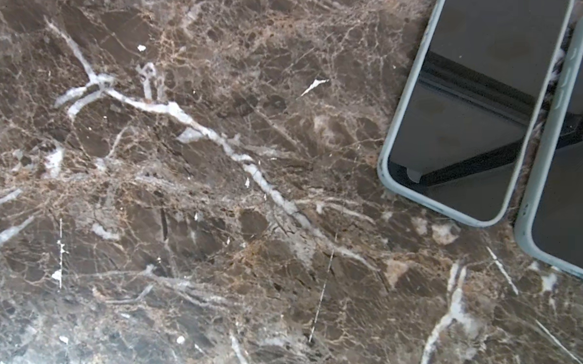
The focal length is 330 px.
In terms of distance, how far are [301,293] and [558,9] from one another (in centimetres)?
21.7

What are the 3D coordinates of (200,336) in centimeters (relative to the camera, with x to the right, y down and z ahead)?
(-4.9, 7.8, 16.7)

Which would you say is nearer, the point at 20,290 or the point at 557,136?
the point at 20,290

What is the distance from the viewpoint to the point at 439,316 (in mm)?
187

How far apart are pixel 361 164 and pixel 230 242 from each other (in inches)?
3.39

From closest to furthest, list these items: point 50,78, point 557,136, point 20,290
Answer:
point 20,290 < point 50,78 < point 557,136

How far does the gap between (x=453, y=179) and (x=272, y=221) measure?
4.04 inches

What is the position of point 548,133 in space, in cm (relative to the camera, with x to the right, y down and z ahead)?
(14.7, -2.5, 20.7)

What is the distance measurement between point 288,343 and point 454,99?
6.21 inches

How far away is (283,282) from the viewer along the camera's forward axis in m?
0.178

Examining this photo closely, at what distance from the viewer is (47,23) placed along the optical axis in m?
0.183

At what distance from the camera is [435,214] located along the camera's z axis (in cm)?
19.7

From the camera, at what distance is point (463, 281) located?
19.3cm

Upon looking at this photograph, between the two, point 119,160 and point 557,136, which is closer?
point 119,160

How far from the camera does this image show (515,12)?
0.696ft

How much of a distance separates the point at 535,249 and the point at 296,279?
0.435 ft

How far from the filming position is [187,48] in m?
0.193

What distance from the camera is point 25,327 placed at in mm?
155

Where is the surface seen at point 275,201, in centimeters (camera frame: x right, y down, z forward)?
(-1.0, 1.1, 18.5)

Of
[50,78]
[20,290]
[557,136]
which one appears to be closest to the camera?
[20,290]

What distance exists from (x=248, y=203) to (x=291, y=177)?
29 mm

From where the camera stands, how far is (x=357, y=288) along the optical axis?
0.602 feet

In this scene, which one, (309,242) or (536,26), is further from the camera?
(536,26)
